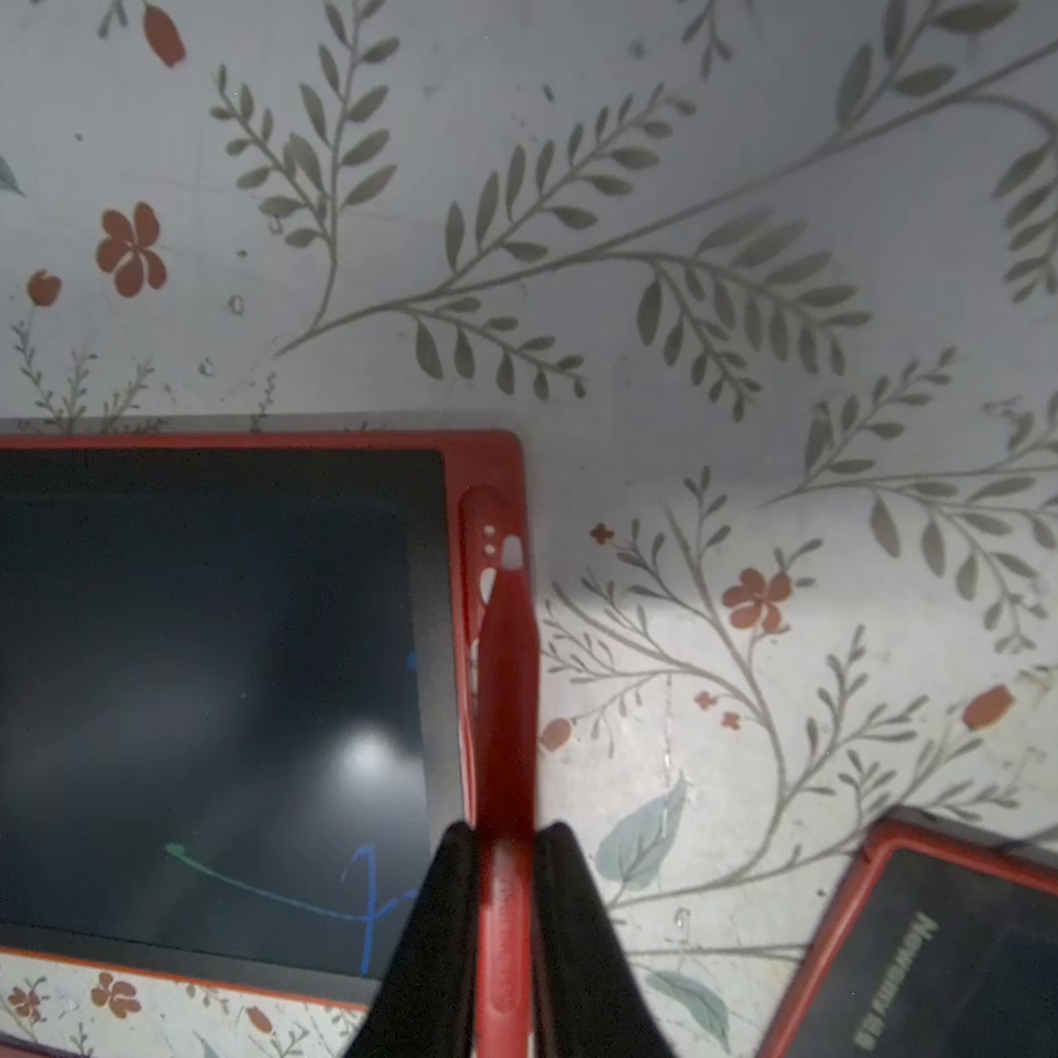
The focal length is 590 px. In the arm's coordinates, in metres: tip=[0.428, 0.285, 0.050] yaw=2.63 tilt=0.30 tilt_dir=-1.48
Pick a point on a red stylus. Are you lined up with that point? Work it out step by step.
Red stylus: at (503, 879)
Spot straight below the gripper: (520, 858)
Error right in the image ~ -0.001 m
Error up in the image ~ 0.003 m
Image right, in the arm's axes = (cos(yaw), sin(yaw)) = (cos(2.63), sin(2.63)) = (-0.872, 0.490)
Image up, in the arm's axes = (-sin(yaw), cos(yaw)) = (-0.490, -0.872)
Move = error right * image right + error up * image up = -0.001 * (-0.872, 0.490) + 0.003 * (-0.490, -0.872) = (-0.001, -0.003) m
New position = tip + move = (0.428, 0.285) + (-0.001, -0.003) = (0.427, 0.282) m
Distance to move = sqrt((-0.001)**2 + (-0.003)**2) = 0.003 m
Lined up (within 0.02 m)? 0.003 < 0.02, so yes
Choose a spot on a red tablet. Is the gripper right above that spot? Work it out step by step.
Red tablet: at (104, 666)
Spot straight below the gripper: (520, 858)
Error right in the image ~ -0.109 m
Error up in the image ~ 0.006 m
Image right, in the arm's axes = (cos(yaw), sin(yaw)) = (cos(2.63), sin(2.63)) = (-0.872, 0.490)
Image up, in the arm's axes = (-sin(yaw), cos(yaw)) = (-0.490, -0.872)
Move = error right * image right + error up * image up = -0.109 * (-0.872, 0.490) + 0.006 * (-0.490, -0.872) = (0.092, -0.059) m
New position = tip + move = (0.428, 0.285) + (0.092, -0.059) = (0.520, 0.226) m
Distance to move = sqrt(0.092**2 + (-0.059)**2) = 0.109 m
Lined up (within 0.02 m)? 0.109 >= 0.02, so no
